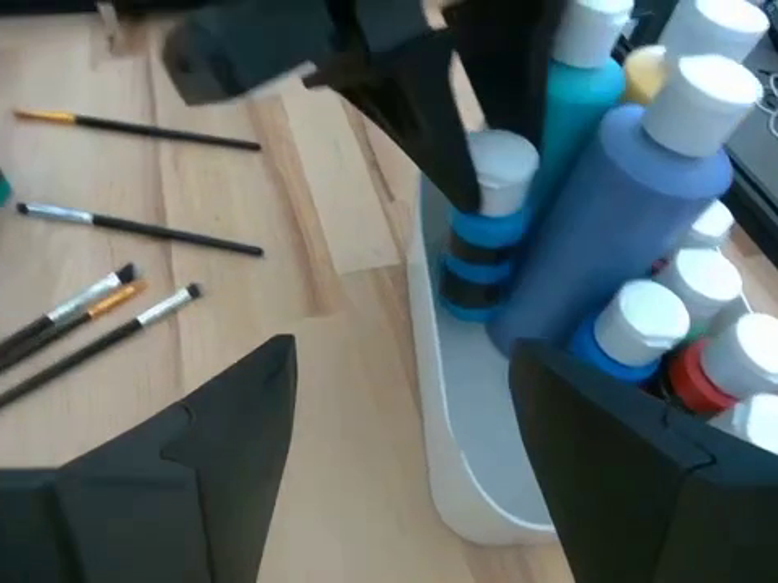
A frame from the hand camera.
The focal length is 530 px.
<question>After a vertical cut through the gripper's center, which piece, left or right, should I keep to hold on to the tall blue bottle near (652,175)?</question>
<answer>right</answer>
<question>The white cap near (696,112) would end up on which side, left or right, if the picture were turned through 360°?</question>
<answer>right</answer>
